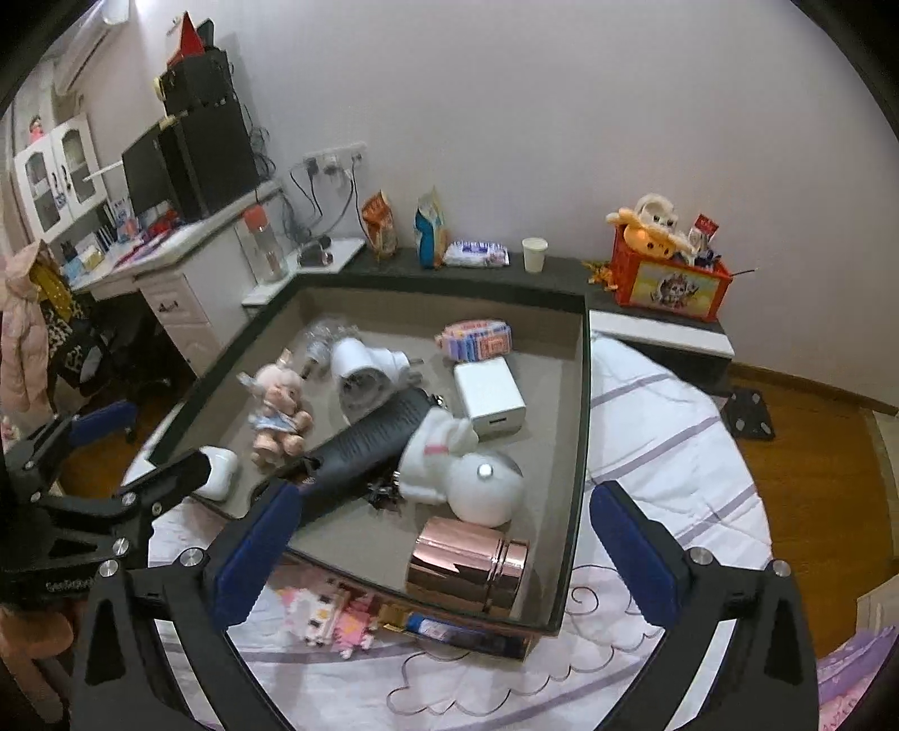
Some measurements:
the white adapter at <491, 397>, width
Use cm.
Answer:
About 4.0 centimetres, judging by the image.
In terms of depth, which comes first from the camera: the doll at <279, 420> or the toy crate?
Answer:
The doll is in front.
How much distance separates the camera from the white adapter at <491, 397> (cm)?
Answer:
About 23.4 centimetres from the camera.
